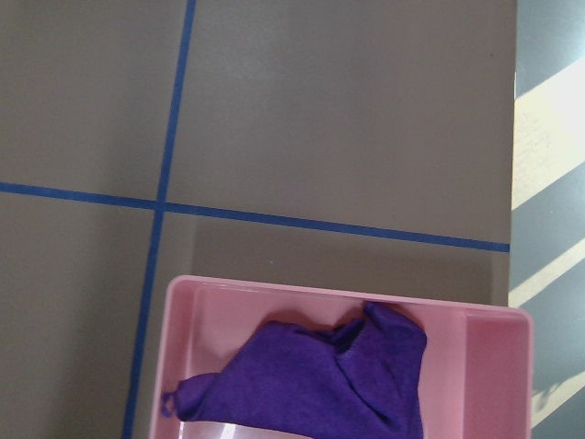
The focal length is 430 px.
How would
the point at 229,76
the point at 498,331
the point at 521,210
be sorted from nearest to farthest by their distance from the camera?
the point at 498,331 → the point at 229,76 → the point at 521,210

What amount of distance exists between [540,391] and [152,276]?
4.346ft

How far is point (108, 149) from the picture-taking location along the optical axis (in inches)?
18.37

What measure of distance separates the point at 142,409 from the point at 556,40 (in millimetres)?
1670

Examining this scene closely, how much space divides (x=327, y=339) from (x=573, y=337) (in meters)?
1.249

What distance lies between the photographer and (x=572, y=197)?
138.4 cm

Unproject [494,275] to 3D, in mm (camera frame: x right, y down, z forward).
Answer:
(231, 64, 486)

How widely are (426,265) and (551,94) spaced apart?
4.181ft

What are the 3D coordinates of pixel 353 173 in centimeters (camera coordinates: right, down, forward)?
(7.0, -5.3, 48.7)

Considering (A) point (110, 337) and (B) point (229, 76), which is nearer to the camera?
(A) point (110, 337)

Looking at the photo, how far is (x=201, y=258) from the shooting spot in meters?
0.461

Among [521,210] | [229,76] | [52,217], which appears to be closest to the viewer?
[52,217]

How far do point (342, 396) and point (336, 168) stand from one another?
24.1 cm

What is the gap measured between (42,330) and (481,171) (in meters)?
0.513

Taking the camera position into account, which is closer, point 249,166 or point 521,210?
point 249,166

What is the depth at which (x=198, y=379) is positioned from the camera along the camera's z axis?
403mm

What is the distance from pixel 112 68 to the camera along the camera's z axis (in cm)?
47.8

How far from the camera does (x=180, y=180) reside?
470mm

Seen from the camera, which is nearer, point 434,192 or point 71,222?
point 71,222

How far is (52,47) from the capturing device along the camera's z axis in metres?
0.475

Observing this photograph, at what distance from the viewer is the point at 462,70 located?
0.515 m

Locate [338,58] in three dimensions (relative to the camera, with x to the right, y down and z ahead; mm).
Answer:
(54, -191, 503)

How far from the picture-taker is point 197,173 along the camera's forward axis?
472 mm
